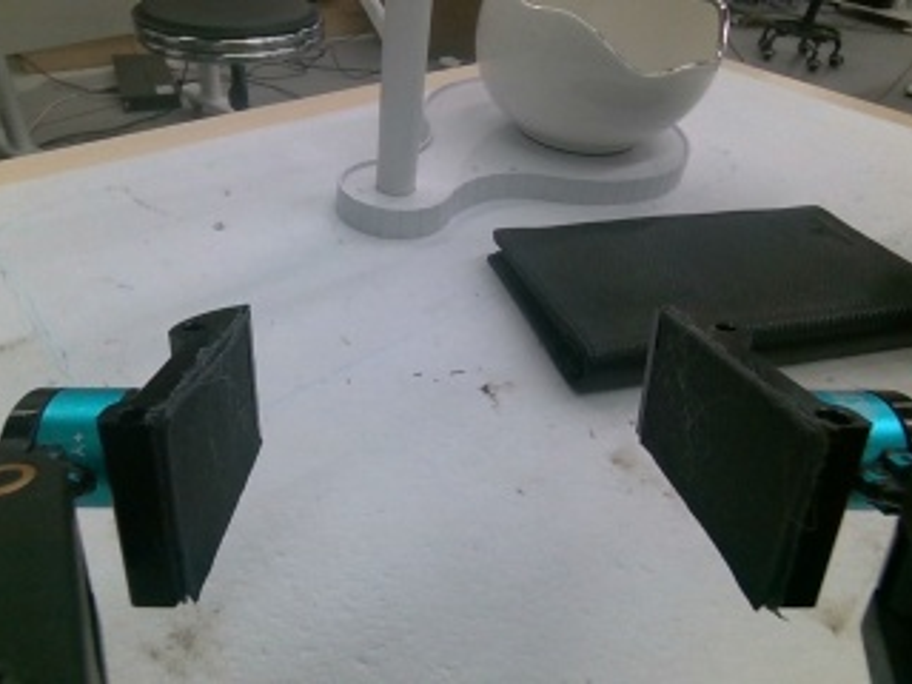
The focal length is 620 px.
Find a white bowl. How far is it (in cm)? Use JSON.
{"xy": [599, 66], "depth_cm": 30.3}
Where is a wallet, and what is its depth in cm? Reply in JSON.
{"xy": [776, 272], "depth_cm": 27.2}
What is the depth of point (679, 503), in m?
0.192
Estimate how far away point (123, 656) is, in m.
0.143
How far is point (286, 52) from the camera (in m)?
0.990
